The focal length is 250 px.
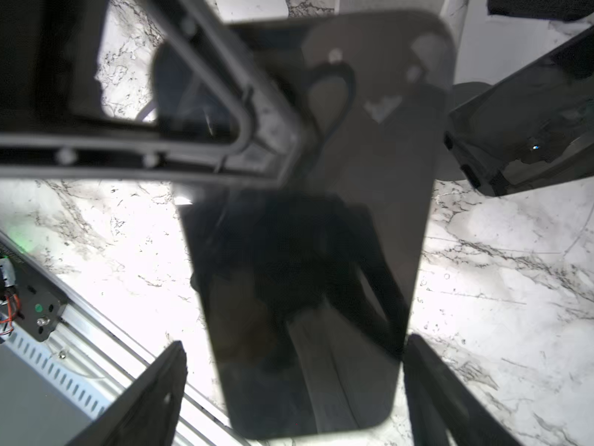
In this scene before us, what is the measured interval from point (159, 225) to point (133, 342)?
0.15 meters

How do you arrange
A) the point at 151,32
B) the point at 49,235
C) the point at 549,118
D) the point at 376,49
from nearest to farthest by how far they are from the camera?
the point at 376,49
the point at 549,118
the point at 151,32
the point at 49,235

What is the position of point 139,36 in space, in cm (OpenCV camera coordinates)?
(-18.0, -19.8, 26.3)

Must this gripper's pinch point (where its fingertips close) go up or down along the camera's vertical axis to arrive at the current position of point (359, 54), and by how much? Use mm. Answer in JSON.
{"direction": "up", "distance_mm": 82}

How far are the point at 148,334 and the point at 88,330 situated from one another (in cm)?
8.5

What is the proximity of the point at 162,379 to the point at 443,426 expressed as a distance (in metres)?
0.09

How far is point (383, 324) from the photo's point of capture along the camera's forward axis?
90mm

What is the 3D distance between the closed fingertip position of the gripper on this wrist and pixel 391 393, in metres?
0.05

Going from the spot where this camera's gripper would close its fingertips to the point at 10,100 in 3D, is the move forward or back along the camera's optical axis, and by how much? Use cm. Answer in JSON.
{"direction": "back", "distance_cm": 5.3}

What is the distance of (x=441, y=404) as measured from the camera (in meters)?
0.08

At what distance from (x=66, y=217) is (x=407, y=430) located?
18.30 inches

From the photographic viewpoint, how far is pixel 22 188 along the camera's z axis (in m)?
0.30

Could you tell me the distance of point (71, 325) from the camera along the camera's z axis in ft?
1.03

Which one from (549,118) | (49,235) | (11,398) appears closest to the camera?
(549,118)

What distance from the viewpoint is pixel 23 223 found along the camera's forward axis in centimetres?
30.2

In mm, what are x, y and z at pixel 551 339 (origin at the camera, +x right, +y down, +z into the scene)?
(244, 105, 266)

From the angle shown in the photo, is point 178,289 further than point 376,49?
Yes

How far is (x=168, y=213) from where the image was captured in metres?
0.28

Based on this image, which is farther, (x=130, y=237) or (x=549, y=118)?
(x=130, y=237)

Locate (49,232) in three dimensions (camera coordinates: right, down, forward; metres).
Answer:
(-0.321, 0.012, 0.300)

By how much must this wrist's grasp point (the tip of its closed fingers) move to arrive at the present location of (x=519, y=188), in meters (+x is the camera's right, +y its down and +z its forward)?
(0.162, -0.070, 0.089)

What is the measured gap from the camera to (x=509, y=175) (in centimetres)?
18.5

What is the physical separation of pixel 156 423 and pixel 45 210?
1.191ft

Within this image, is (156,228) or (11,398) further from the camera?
(11,398)

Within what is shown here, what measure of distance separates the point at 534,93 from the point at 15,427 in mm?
658

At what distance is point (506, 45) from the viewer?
0.23m

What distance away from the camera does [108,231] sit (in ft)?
0.96
